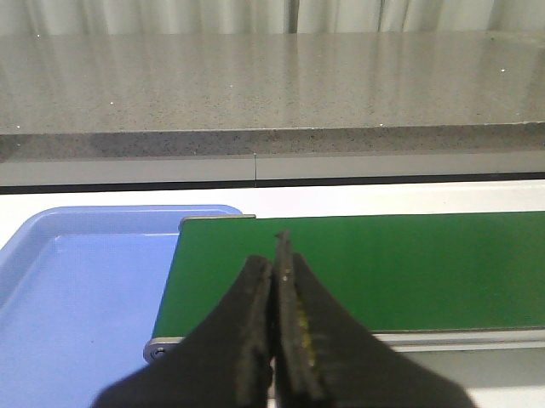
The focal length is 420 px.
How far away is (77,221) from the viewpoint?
0.516m

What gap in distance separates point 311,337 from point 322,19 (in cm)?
111.4

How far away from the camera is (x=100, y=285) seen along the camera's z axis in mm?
450

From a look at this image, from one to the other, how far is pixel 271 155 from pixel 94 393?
360 millimetres

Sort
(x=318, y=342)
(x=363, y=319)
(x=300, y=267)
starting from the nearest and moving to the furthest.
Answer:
1. (x=318, y=342)
2. (x=300, y=267)
3. (x=363, y=319)

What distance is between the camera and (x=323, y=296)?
90 mm

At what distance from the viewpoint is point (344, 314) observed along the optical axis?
8.2 cm

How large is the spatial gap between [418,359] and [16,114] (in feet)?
2.044

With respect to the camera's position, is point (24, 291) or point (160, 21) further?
point (160, 21)

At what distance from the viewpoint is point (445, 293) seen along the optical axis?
34.7 cm

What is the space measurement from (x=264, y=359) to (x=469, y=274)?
1.104ft

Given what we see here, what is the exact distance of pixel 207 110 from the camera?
632 millimetres

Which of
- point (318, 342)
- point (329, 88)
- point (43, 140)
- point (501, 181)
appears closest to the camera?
point (318, 342)

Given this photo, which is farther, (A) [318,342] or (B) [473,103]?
(B) [473,103]

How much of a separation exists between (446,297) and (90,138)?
47.7 centimetres

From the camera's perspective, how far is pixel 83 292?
1.448ft

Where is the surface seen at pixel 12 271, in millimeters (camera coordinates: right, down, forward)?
(-277, 92, 446)

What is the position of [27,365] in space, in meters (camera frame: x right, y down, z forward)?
(-0.213, 0.157, 0.365)

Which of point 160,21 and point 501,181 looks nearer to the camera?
point 501,181

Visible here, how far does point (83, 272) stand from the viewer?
0.468m

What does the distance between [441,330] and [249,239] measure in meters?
0.187

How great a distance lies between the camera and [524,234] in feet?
1.343

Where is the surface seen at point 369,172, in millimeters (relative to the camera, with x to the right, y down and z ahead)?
(141, -18, 616)
